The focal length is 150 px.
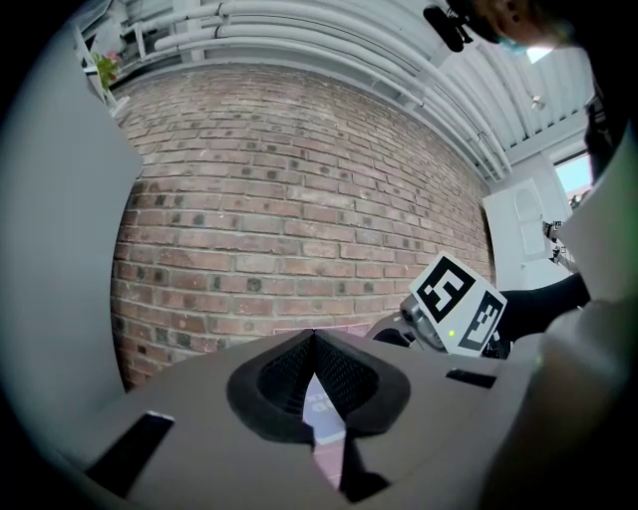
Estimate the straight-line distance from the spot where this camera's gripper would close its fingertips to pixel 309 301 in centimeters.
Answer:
32.9

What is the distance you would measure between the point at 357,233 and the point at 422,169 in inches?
27.13

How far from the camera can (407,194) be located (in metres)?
0.63

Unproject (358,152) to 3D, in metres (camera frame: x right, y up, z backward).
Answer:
(0.179, 0.453, -0.576)

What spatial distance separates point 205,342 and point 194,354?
56 mm

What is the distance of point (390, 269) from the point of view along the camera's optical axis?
53.1 cm

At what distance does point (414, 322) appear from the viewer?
0.14 meters

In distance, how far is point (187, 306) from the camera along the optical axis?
12.80 inches

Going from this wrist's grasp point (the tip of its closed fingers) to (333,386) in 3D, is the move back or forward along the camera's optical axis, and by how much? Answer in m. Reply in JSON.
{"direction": "back", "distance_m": 0.032}

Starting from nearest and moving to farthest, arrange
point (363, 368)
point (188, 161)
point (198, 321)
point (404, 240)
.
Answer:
point (363, 368)
point (198, 321)
point (188, 161)
point (404, 240)

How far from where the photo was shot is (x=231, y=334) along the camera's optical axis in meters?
0.35

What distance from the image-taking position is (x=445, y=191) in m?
0.78

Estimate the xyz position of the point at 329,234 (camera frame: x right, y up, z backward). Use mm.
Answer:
(38, 67, -475)

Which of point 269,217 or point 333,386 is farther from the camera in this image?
point 269,217

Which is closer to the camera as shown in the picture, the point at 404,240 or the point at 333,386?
the point at 333,386

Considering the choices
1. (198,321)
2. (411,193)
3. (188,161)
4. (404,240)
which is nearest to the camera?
(198,321)

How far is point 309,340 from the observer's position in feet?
0.31

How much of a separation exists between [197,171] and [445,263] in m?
0.64

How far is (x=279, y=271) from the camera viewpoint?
41.5 cm

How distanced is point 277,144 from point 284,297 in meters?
0.53

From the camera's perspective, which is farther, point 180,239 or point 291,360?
point 180,239

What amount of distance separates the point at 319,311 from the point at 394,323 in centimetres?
28.7

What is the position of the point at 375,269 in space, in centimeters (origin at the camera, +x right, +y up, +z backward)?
(20.3, -5.0, -51.0)

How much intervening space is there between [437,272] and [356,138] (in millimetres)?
730

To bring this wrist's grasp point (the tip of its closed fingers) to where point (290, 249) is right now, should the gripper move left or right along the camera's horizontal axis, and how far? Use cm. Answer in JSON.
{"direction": "left", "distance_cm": 8.7}

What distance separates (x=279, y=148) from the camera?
469mm

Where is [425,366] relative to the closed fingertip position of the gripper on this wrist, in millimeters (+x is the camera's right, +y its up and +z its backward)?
(42, 2, 58)
